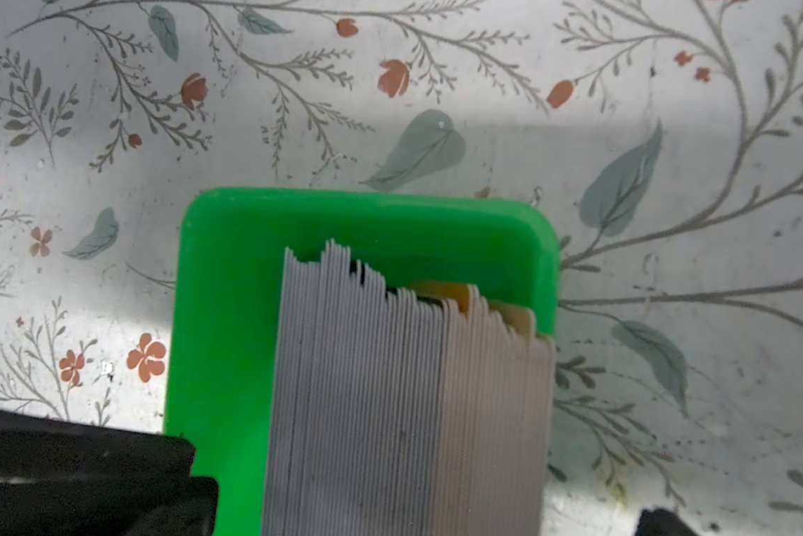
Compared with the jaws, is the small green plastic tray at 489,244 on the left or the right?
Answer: Right
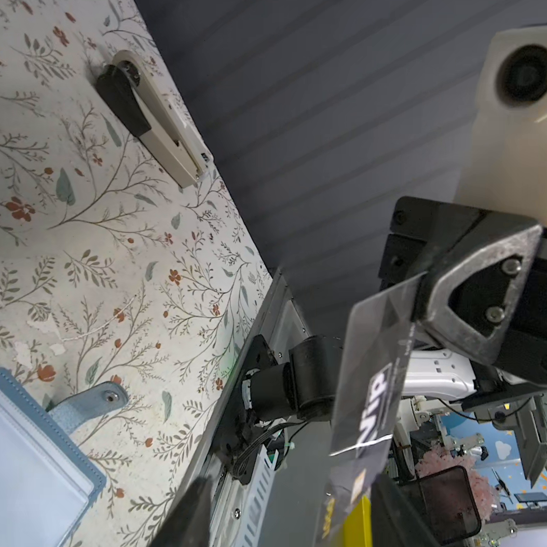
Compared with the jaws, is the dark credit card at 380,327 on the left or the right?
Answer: Right
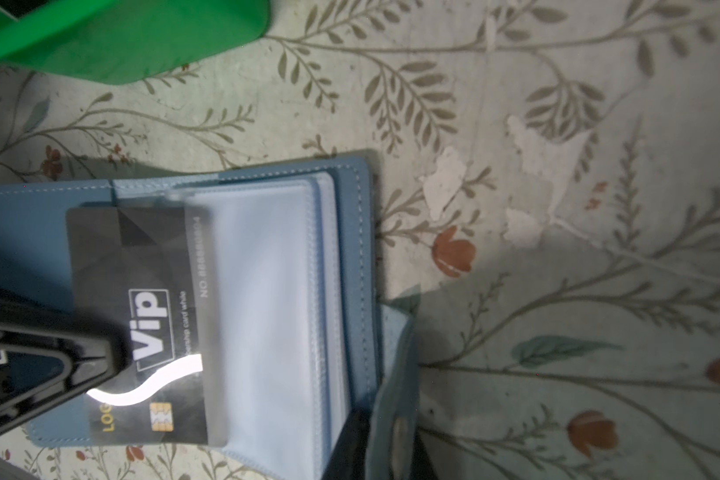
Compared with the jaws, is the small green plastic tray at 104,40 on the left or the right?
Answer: Left
